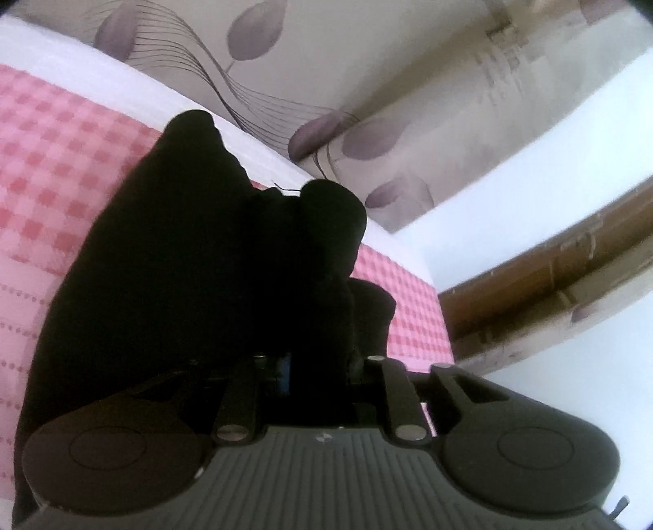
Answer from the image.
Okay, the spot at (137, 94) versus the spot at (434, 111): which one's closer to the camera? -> the spot at (137, 94)
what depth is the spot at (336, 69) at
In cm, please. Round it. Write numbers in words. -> twenty-eight centimetres
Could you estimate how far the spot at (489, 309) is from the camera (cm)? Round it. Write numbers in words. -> one hundred four centimetres
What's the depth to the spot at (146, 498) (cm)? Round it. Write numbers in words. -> three centimetres
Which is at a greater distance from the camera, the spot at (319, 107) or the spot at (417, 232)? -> the spot at (417, 232)
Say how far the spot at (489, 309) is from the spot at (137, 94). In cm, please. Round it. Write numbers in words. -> one hundred twenty centimetres
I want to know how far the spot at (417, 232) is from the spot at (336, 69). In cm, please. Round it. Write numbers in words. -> thirty-eight centimetres
